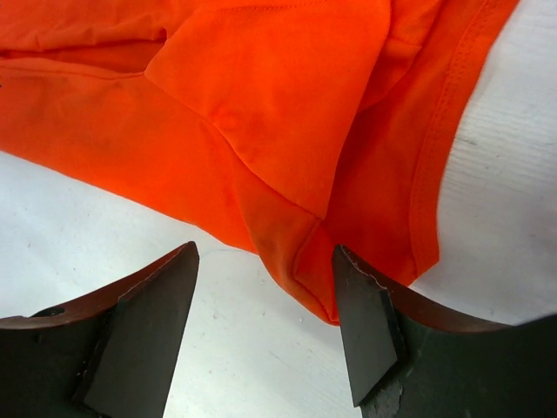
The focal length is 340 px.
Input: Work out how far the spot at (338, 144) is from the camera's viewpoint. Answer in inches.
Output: 6.7 inches.
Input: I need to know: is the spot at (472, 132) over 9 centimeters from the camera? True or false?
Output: True.
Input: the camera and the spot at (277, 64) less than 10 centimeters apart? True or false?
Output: False.
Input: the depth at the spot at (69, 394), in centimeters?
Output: 6.3 centimeters.
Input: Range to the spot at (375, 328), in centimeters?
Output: 9.0 centimeters.
